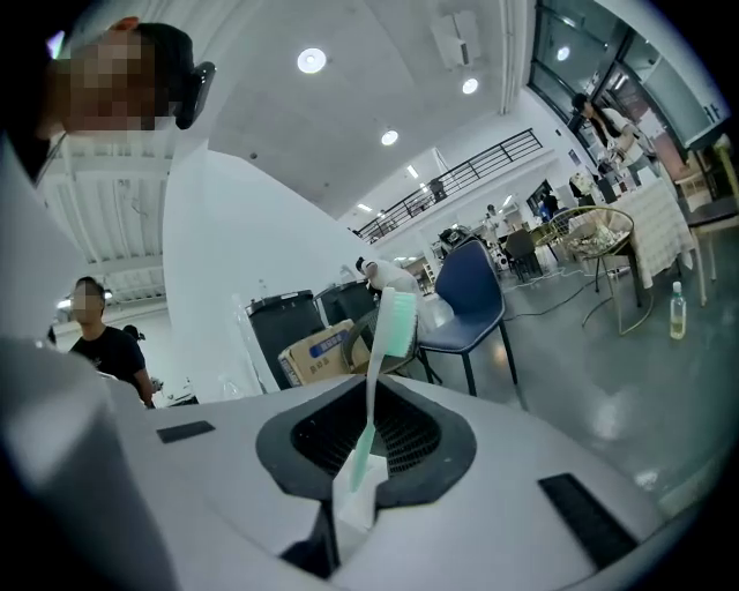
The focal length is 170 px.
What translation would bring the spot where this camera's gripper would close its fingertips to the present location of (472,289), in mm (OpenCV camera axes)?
(564, -69, 781)

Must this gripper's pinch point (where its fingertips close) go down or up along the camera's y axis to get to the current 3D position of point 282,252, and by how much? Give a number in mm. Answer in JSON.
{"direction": "up", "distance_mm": 506}

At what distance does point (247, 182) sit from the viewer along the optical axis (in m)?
1.79

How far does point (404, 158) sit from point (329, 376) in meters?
6.81

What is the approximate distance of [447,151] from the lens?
4.64m

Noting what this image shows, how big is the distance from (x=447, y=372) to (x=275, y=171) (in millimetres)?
6279

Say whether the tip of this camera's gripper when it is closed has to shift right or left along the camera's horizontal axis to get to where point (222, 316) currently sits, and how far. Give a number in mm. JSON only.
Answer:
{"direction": "left", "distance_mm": 738}

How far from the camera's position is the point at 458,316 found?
1004 millimetres

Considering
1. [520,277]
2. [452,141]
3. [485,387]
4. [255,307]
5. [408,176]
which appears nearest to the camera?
[485,387]

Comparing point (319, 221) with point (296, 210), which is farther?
point (319, 221)

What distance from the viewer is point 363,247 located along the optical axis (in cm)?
400.3

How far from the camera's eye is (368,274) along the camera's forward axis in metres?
2.13

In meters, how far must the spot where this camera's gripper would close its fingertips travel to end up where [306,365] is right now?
0.91

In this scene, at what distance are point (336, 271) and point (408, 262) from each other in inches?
165.87

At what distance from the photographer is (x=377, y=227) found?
627.6 centimetres

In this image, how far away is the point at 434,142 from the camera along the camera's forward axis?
15.132 feet

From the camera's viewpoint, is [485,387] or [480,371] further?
[480,371]

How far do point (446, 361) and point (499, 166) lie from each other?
561.1 centimetres

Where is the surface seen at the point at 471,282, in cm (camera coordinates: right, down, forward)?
(54.8, -5.5, 88.5)

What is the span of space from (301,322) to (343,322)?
0.997ft

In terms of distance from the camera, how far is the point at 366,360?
1.20m

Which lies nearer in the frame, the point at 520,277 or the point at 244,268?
the point at 244,268

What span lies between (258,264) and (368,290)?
1.24m

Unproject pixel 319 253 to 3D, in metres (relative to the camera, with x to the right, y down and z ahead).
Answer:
(-0.787, -0.574, 2.478)

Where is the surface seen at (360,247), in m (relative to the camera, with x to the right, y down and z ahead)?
(-0.266, -1.015, 3.883)

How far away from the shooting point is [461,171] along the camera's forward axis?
4.33 meters

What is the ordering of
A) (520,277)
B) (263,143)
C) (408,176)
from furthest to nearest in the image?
(408,176) > (263,143) > (520,277)
